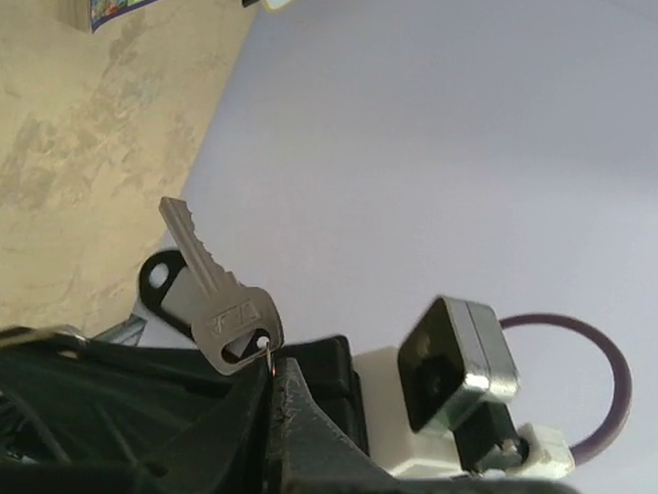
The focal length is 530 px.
point (568, 195) observed depth = 0.77 m
nearest to cam (point (190, 194)|point (90, 119)) = point (90, 119)
point (568, 195) / point (319, 128) distance = 0.37 m
point (481, 19) observed depth = 0.76 m
distance between point (380, 125) and point (481, 19) = 0.20 m
measured depth of point (250, 420) = 0.09 m
